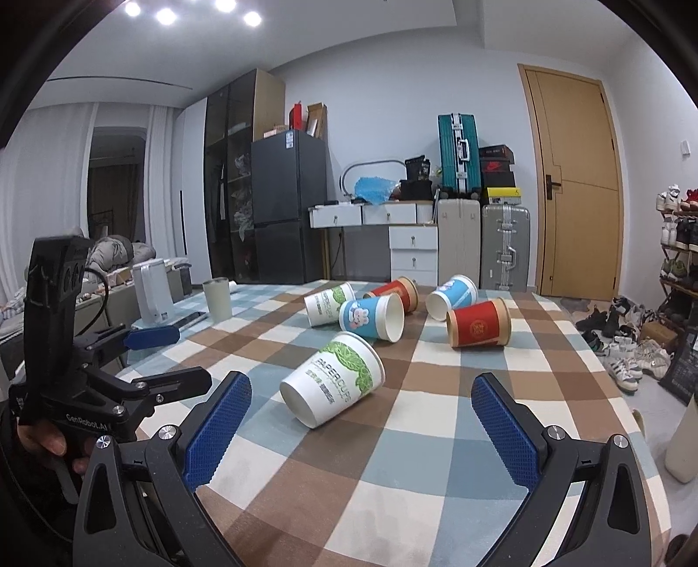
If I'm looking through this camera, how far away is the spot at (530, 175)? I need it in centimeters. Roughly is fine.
176
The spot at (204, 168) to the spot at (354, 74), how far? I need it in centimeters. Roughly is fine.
190
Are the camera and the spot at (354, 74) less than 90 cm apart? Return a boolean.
False
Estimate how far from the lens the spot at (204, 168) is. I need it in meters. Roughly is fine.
2.36
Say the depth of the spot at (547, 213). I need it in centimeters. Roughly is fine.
180
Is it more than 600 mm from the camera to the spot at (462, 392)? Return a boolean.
False
